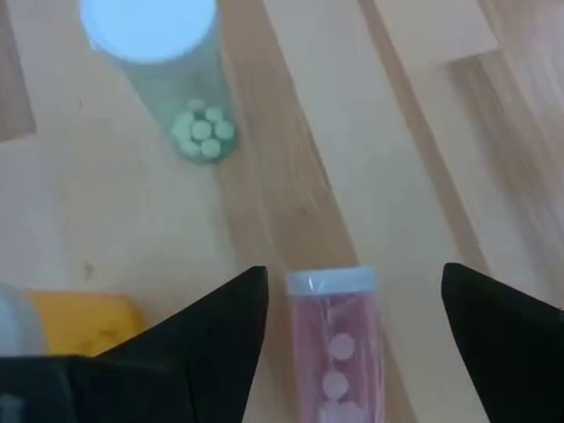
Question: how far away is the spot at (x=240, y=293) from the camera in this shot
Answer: 3.4 in

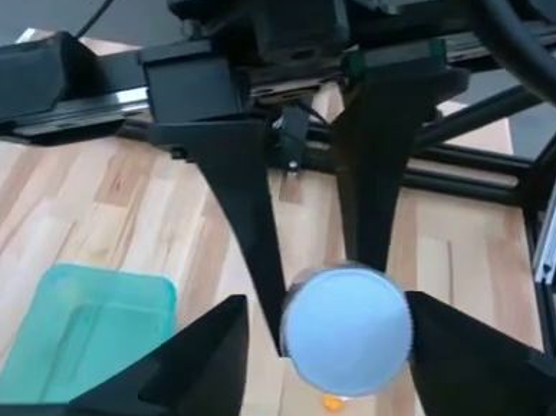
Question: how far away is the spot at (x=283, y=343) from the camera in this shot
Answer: 3.8 in

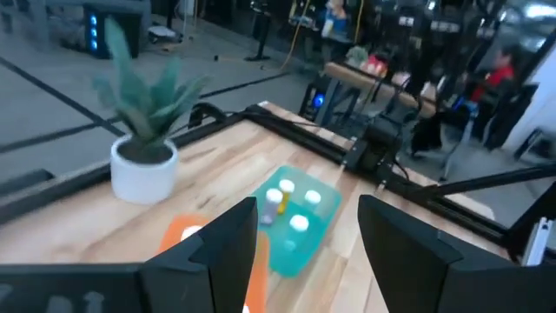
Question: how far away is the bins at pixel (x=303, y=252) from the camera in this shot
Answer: 18.6 in

